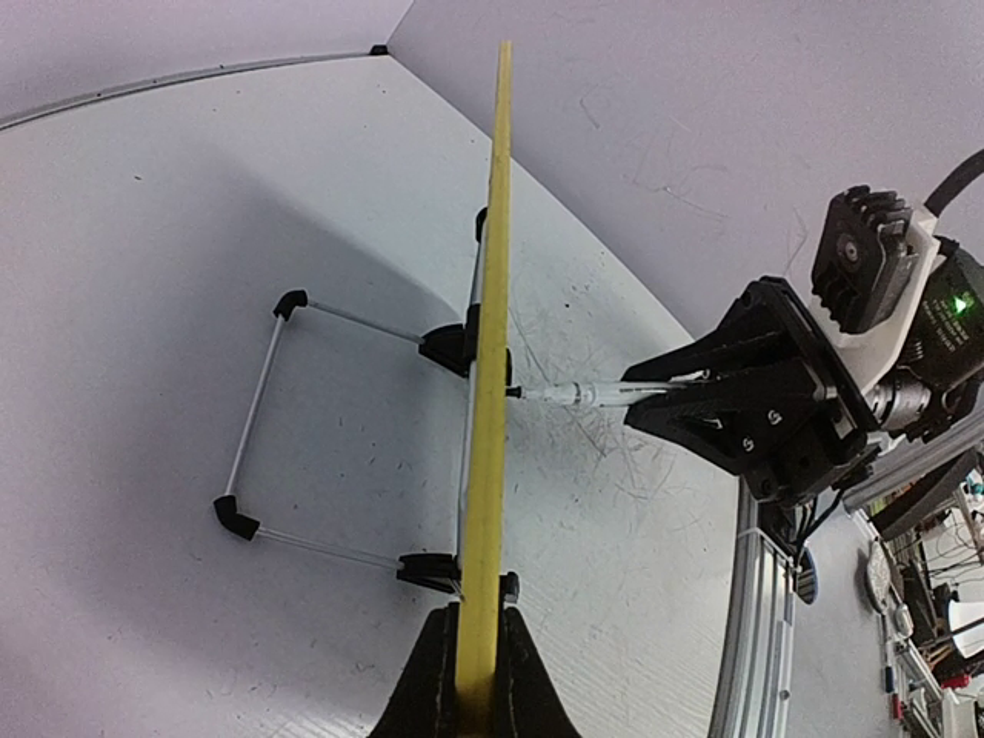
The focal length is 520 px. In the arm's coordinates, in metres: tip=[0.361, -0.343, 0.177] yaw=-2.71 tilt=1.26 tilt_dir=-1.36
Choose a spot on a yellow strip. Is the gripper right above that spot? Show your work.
Yellow strip: pixel (486, 472)
Spot straight below the gripper: (275, 682)
Offset right in the image ≈ -0.013 m, after correcting for the viewing angle (in raw pixels, the point is right of the landing spot)
Offset up in the image ≈ 0.020 m
Image right, in the arm's axes = (cos(yaw), sin(yaw)) = (cos(-2.71), sin(-2.71)) = (-0.908, -0.418)
Image up, in the arm's axes = (-sin(yaw), cos(yaw)) = (0.418, -0.908)
Move = offset right * image right + offset up * image up = -0.013 * (-0.908, -0.418) + 0.020 * (0.418, -0.908) = (0.020, -0.013) m
Goal = tip + move = (0.361, -0.343) + (0.020, -0.013) = (0.381, -0.356) m
Length of the move = sqrt(0.020^2 + (-0.013)^2) = 0.024 m
Lined up (within 0.02 m)? 0.024 >= 0.02, so no
